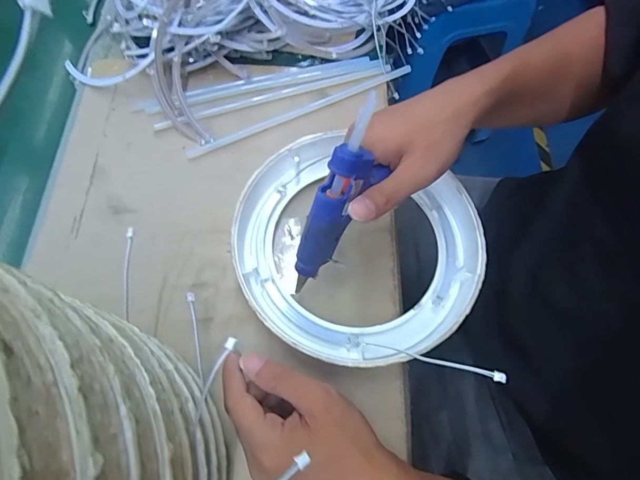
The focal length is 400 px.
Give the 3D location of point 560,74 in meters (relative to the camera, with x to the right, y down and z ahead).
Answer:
(0.206, -0.142, 0.345)

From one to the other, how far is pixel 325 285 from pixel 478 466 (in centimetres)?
27.6

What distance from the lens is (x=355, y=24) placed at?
1.522 feet

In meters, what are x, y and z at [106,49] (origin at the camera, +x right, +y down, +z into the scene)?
(-0.247, -0.220, 0.467)

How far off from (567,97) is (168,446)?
40.6 cm

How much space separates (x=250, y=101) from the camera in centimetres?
44.1

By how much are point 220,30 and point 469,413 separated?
502 mm

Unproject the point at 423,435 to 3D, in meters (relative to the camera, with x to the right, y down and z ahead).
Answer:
(0.117, 0.220, 0.455)

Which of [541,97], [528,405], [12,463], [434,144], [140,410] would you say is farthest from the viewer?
[528,405]

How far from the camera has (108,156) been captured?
0.413m

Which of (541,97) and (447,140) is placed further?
(541,97)

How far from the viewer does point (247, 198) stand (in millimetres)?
366

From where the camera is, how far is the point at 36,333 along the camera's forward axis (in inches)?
4.95

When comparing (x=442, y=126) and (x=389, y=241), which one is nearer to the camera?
(x=442, y=126)

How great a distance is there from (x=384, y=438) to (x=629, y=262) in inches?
8.67

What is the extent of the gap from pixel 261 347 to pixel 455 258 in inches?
7.43

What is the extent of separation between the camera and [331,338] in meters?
0.339

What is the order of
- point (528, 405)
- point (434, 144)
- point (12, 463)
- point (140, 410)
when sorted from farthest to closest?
point (528, 405), point (434, 144), point (140, 410), point (12, 463)

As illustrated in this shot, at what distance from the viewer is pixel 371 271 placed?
1.231 feet

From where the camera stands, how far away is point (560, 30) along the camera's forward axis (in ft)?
1.220

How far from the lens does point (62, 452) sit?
11.1 centimetres

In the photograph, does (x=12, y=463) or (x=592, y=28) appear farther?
(x=592, y=28)

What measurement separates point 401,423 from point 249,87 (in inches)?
14.46
